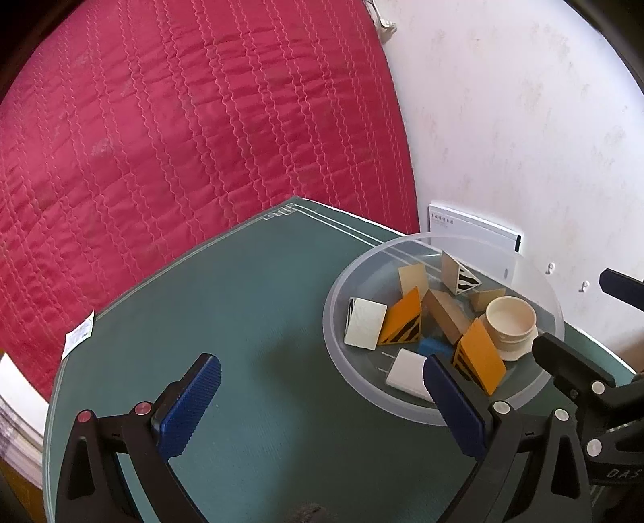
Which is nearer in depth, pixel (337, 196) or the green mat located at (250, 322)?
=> the green mat located at (250, 322)
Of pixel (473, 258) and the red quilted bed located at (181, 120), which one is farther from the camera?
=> the red quilted bed located at (181, 120)
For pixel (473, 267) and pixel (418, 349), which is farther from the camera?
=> pixel (473, 267)
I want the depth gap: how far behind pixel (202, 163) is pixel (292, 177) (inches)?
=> 5.3 inches
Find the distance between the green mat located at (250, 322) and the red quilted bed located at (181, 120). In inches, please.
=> 20.8 inches
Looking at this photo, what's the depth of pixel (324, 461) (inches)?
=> 5.8 inches
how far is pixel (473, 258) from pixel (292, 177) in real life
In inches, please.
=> 21.1 inches
